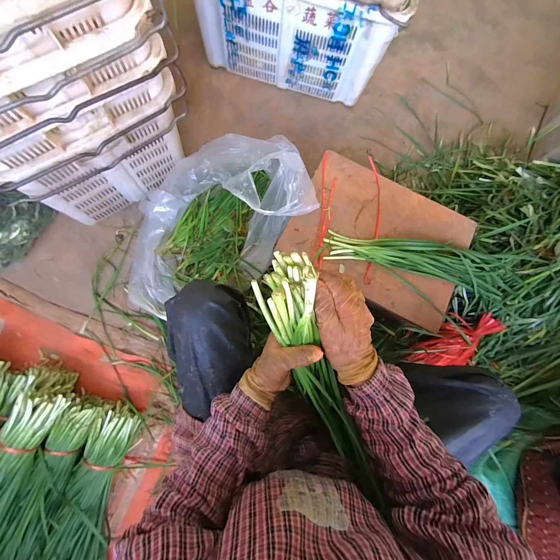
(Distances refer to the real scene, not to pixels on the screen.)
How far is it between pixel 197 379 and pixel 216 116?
0.949 meters

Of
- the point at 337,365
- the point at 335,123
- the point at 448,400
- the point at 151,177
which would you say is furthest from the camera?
the point at 335,123

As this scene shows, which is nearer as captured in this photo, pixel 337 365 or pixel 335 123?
pixel 337 365

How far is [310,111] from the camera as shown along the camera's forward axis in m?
1.047

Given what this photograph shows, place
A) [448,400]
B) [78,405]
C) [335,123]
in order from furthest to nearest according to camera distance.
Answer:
1. [335,123]
2. [78,405]
3. [448,400]

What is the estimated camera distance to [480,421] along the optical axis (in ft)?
1.557

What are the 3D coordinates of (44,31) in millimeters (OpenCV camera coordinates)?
(-354, -375, 413)

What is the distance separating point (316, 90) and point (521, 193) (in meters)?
0.756

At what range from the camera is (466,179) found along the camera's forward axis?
3.330 ft

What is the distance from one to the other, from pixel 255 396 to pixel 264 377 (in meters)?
0.031

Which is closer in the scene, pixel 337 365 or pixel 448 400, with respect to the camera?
pixel 337 365

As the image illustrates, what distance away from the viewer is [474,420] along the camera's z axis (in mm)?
476

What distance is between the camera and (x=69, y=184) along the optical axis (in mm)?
680

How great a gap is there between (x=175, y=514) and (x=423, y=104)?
142.6 cm

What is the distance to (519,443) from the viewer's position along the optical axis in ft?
2.339

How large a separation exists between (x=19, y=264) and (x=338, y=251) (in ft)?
3.111

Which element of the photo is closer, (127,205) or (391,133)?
(127,205)

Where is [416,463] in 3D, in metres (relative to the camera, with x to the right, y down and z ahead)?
(0.169, 0.226, 0.338)

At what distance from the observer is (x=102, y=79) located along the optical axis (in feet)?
1.719

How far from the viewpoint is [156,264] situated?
820 mm

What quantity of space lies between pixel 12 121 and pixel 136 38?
0.267 metres

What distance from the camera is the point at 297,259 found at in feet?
1.121

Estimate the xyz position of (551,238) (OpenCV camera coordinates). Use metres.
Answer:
(0.693, -0.106, 0.700)
